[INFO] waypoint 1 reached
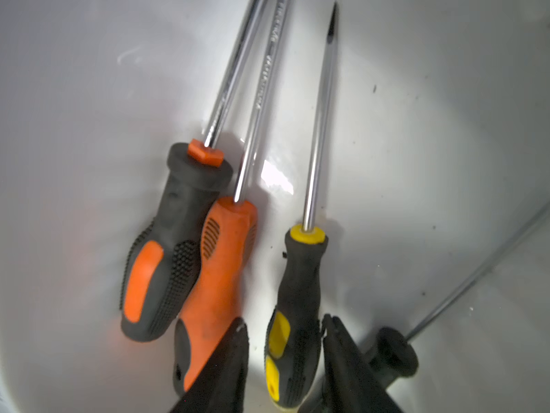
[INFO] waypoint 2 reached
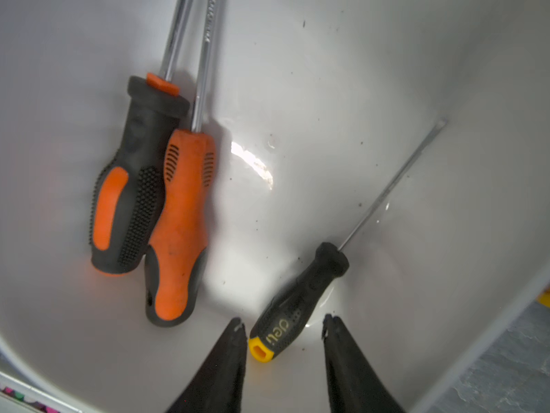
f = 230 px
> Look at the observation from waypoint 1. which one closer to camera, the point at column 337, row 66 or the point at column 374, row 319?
The point at column 337, row 66 sits closer.
